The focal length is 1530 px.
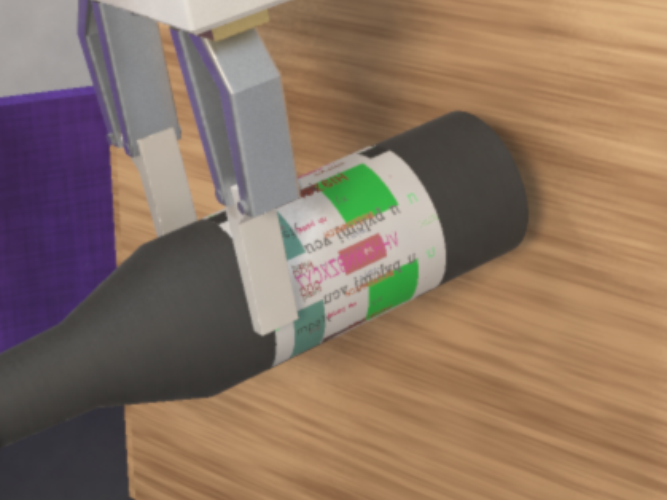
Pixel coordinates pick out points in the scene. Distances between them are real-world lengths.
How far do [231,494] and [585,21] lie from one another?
1.115ft

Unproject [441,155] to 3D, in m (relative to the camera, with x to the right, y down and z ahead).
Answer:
(0.040, -0.035, 0.572)

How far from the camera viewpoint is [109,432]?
0.932 metres

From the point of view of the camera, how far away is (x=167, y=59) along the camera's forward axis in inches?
28.89

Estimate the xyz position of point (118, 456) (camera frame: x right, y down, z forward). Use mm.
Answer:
(-126, 121, 905)

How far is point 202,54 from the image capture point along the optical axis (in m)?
0.472

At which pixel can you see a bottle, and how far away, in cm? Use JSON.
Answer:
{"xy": [198, 303], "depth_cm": 52.1}

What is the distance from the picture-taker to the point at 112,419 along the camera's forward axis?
0.946m

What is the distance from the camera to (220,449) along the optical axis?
31.28 inches

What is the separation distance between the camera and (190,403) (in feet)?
2.623

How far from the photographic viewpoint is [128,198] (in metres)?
0.783

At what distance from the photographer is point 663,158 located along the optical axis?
22.70 inches
